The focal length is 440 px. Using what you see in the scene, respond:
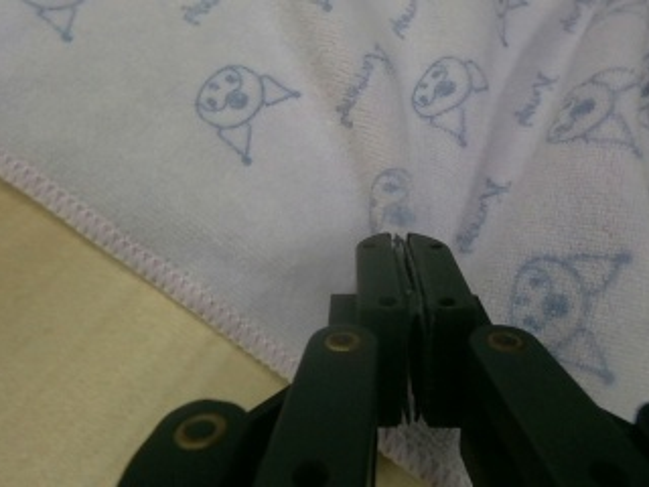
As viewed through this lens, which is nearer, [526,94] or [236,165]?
[236,165]

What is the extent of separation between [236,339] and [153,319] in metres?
0.02

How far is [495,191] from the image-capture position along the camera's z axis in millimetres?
144

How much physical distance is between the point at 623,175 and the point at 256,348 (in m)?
0.12

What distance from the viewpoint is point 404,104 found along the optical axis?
156mm

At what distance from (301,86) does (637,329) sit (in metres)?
0.13

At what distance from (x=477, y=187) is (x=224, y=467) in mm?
121

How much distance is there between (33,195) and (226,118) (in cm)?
5.8

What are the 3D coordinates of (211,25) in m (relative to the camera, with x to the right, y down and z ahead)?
(-0.041, -0.080, 0.163)

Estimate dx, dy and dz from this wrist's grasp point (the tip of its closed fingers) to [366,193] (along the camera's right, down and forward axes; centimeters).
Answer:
(-0.5, -2.3, 2.0)

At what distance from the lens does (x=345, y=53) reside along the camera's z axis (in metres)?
0.16

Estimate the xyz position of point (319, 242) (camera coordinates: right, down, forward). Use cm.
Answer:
(-0.1, 0.0, 12.9)

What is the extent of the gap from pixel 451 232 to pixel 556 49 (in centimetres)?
10.4

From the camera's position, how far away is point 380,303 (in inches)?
3.11

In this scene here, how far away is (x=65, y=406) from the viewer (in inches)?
4.99

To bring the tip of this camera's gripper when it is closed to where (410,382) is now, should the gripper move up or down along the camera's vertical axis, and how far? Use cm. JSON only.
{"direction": "down", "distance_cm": 2.0}

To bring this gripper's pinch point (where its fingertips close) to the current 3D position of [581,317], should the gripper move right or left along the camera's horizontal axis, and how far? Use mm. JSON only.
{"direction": "right", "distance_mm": 52}

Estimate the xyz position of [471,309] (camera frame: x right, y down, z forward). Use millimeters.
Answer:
(26, 12, 76)

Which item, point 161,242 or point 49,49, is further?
point 49,49

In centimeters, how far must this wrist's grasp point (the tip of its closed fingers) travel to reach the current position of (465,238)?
3.6

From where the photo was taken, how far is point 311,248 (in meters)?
0.13

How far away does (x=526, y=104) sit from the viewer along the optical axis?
6.44 inches

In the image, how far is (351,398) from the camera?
0.06 m

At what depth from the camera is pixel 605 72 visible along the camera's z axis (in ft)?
0.52

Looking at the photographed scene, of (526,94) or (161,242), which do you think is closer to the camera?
(161,242)
